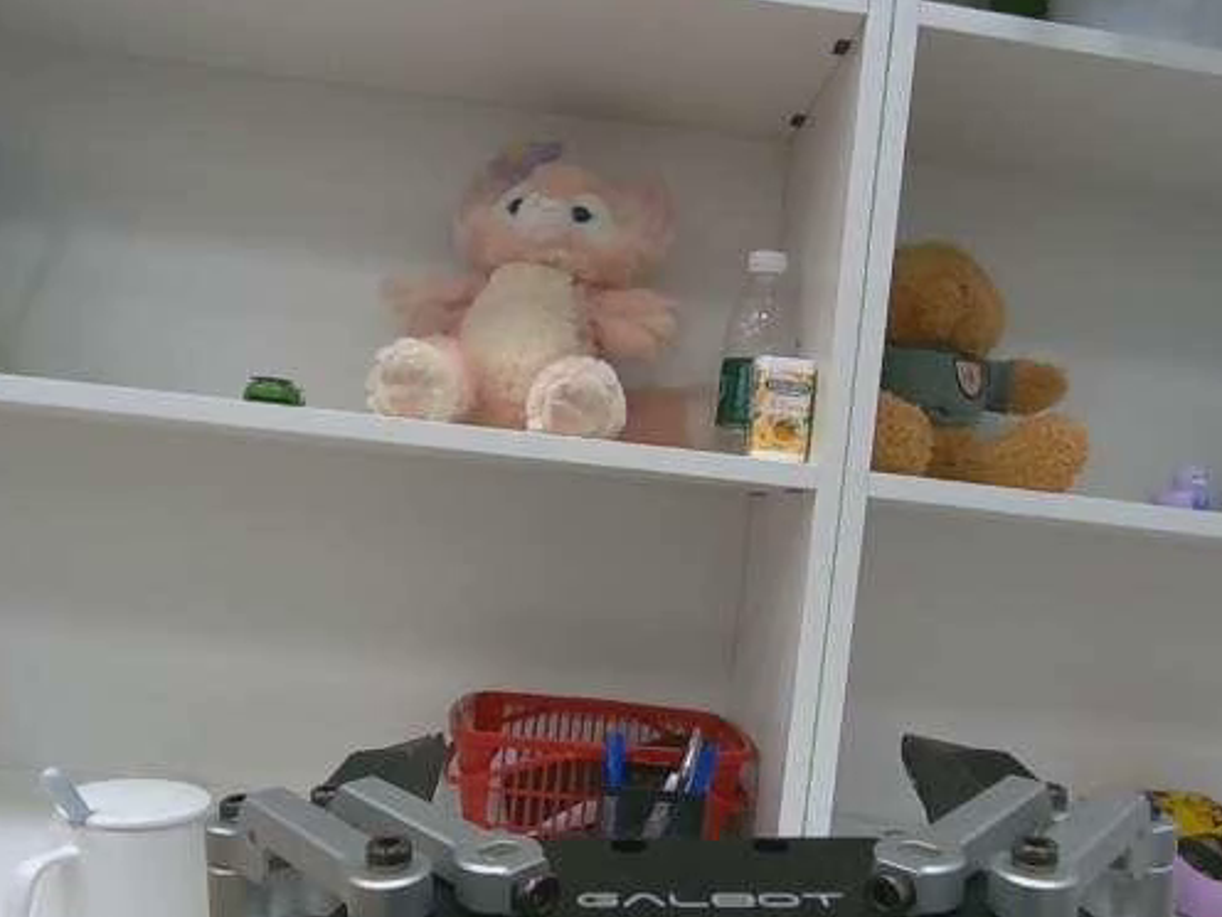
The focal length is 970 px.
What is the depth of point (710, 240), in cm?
92.6
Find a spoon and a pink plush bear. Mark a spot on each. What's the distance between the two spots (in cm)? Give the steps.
Spoon: at (67, 797), depth ≈ 52.2 cm
Pink plush bear: at (523, 297), depth ≈ 79.2 cm
Offset in the image plane ≈ 40.3 cm
Depth offset = 79.2 - 52.2 = 27.0 cm
Total distance = √(offset in the image plane² + depth offset²) = √(40.3² + 27.0²) = 48.5 cm
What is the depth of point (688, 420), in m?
0.86
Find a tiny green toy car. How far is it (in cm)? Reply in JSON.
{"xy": [274, 390], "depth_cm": 71.0}
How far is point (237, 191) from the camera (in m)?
0.89
